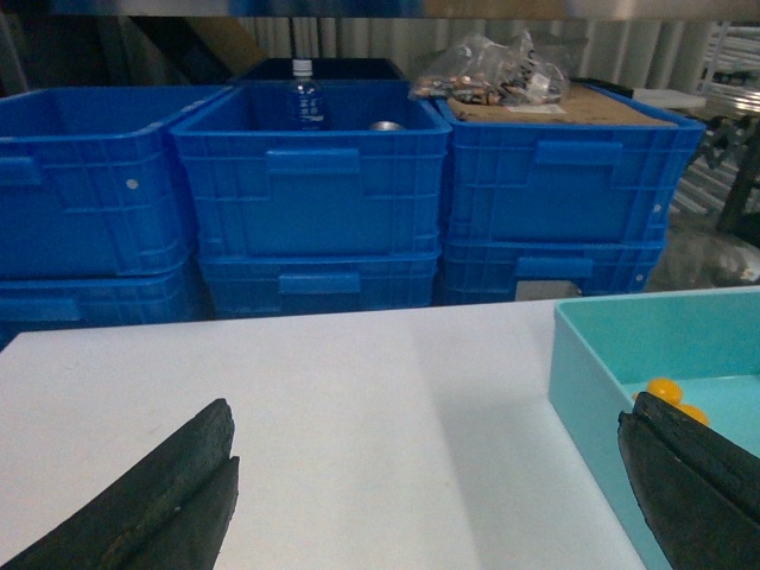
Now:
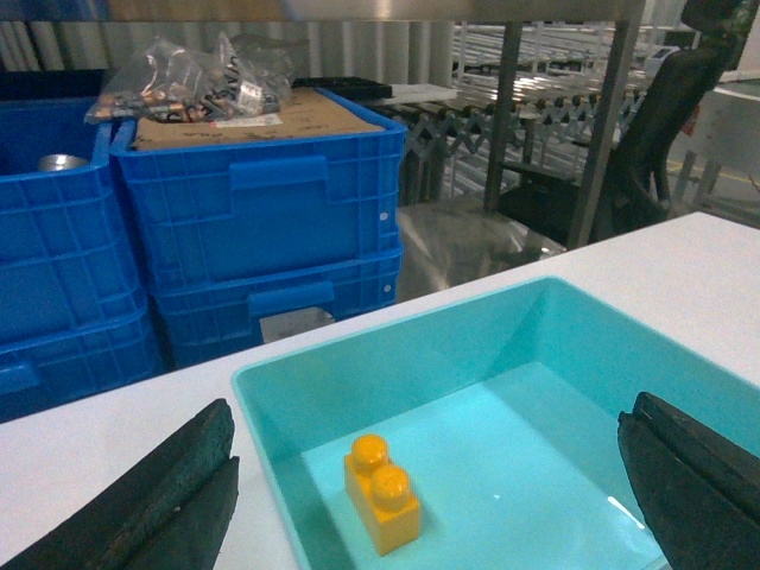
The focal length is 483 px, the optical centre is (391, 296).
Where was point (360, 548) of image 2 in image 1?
hidden
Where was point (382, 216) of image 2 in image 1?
[656, 208]
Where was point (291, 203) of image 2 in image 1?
[577, 182]
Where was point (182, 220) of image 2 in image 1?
[485, 183]
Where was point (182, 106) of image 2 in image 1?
[483, 91]
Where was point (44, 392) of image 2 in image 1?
[358, 300]
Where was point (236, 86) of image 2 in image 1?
[529, 76]
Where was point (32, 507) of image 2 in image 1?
[372, 372]
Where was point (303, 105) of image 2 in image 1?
[579, 98]
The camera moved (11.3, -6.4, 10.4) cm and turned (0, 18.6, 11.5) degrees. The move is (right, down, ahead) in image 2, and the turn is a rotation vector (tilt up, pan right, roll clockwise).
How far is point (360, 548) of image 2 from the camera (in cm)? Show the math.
Match in image 1: hidden, so can't triangulate
Estimated depth ≈ 33.1 cm
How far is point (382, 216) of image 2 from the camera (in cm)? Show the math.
Match in image 1: (656, 208)
Lens distortion: small
With the camera's turn undone = (656, 208) rotated by (0, -18.6, -11.5) degrees = (459, 186)
Parallax in x = 459 - 382 = 77 px
Pixels from centre = 459 - 391 = 68 px
Depth = (focal length × move right - pixels from centre × move ahead) / parallax = (483 × 11.3 - 68 × 10.4) / 77 = (5457.9 - 707.2) / 77 = 4750.7 / 77 = 61.7 cm
